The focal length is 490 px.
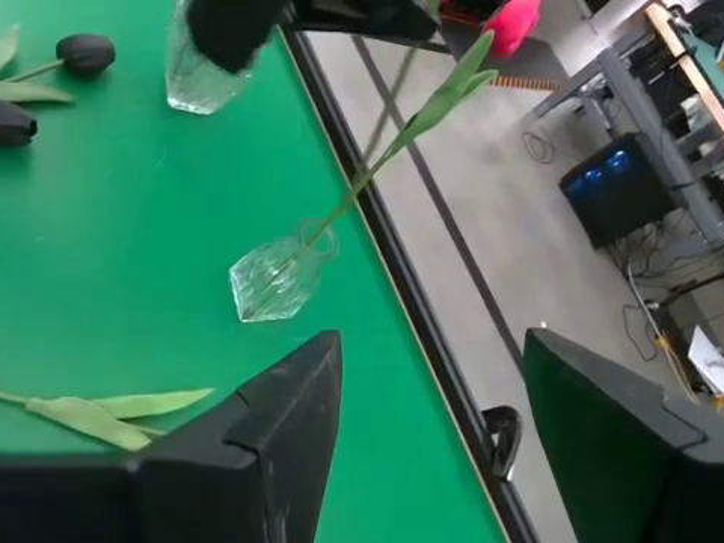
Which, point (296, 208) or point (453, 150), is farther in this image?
point (453, 150)

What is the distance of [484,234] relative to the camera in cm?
209.8

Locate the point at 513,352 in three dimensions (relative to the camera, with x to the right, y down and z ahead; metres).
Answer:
(0.594, 0.315, 1.873)

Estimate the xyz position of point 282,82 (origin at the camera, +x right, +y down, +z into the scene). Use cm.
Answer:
(-9.5, -22.9, 59.5)

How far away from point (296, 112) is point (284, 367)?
54.6cm

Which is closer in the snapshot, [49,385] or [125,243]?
[49,385]

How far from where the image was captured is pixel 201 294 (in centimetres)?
42.8

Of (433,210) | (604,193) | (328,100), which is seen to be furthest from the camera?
(604,193)

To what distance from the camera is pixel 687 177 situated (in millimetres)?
2345

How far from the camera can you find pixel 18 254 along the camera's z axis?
366 mm

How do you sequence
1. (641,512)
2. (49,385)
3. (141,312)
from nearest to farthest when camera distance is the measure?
(641,512), (49,385), (141,312)

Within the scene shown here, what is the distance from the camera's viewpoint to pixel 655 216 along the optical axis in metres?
2.379

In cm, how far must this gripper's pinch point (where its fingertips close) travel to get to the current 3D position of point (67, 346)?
33.9

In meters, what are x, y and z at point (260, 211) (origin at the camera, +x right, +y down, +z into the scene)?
(-0.101, -0.060, 0.497)

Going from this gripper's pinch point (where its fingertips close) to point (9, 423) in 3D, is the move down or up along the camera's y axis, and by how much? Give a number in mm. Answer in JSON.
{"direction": "down", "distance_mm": 79}

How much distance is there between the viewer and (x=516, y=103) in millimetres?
2816

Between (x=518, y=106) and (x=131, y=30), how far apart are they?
2.680 m

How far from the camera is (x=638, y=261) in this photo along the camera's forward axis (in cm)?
269.3

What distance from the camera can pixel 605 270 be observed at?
257.0cm

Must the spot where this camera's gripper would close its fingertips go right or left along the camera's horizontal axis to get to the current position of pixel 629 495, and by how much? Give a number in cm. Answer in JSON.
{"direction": "right", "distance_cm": 2.1}

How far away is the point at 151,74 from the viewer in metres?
0.495

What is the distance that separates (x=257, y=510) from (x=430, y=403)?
1.565 ft

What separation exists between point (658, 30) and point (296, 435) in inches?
120.42

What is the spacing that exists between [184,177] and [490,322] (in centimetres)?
158.2

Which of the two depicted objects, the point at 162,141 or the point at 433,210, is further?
the point at 433,210

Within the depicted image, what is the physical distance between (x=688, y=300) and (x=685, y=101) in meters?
1.140

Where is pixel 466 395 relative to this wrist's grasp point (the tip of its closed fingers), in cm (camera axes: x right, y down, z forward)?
(9.8, 11.8, 42.1)
